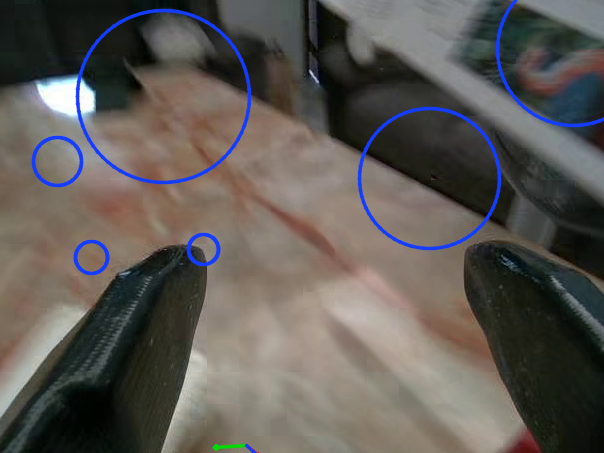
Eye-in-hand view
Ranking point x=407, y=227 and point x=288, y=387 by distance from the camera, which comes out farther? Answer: Point x=407, y=227 is deeper.
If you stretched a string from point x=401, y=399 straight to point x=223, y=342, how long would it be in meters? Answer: The distance is about 0.105 metres.
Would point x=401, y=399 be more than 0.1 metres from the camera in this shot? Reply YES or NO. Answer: YES
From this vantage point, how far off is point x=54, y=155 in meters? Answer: It's 0.471 metres away.
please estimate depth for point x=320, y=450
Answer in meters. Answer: The camera is 0.188 metres from point x=320, y=450.
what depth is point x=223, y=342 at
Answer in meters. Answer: It's 0.240 metres away.
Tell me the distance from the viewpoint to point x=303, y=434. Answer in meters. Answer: The depth is 0.194 metres.
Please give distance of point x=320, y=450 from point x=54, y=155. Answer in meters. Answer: 0.452 metres or so.
